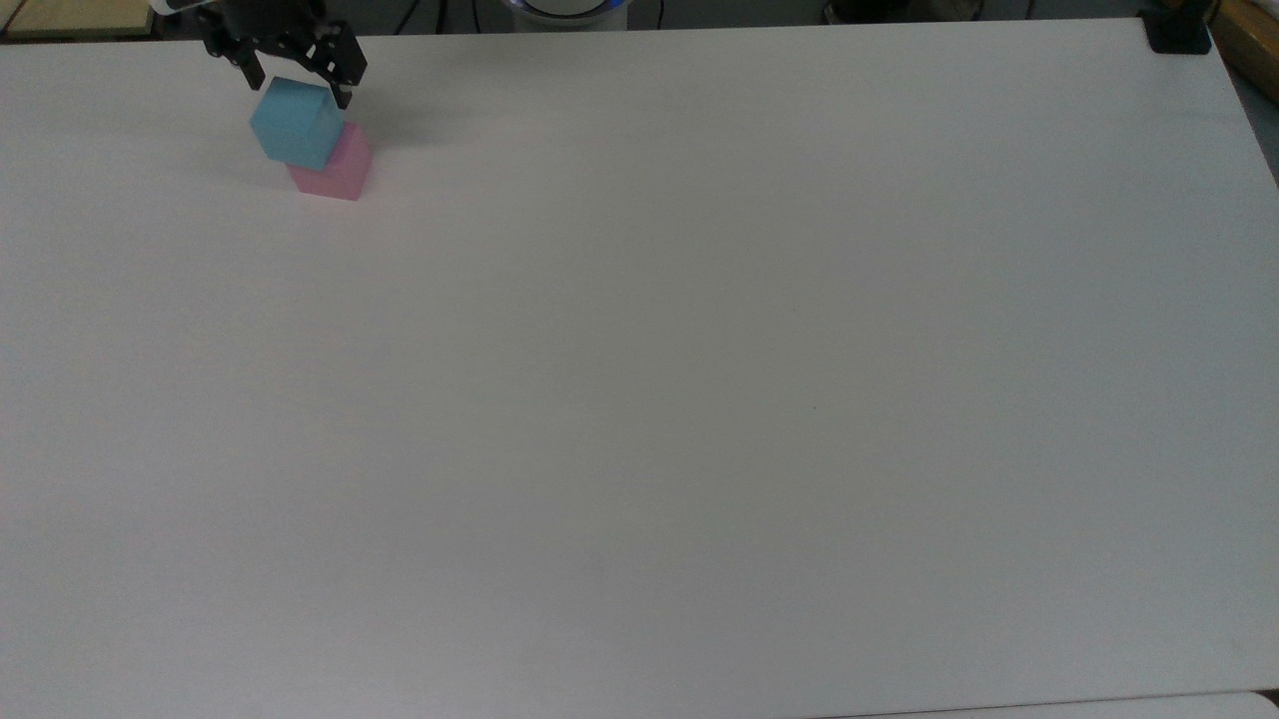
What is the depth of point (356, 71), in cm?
85.6
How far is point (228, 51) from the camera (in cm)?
86.2
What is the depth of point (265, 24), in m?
0.774
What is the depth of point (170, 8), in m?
0.716
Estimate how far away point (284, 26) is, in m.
0.785
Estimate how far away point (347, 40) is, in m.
0.825
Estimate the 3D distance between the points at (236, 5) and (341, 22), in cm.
9.3
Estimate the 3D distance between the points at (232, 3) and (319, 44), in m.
0.107
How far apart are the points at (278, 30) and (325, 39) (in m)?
0.046
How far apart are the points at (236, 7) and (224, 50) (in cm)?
12.0
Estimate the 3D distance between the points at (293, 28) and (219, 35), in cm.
10.9
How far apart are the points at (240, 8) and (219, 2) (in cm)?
2.1
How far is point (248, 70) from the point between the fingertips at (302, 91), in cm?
5.2
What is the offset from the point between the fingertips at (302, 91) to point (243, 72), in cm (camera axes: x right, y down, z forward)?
-4.8, -1.1, -2.7
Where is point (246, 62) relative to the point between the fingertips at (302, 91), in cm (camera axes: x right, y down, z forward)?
-4.3, -1.9, -3.3
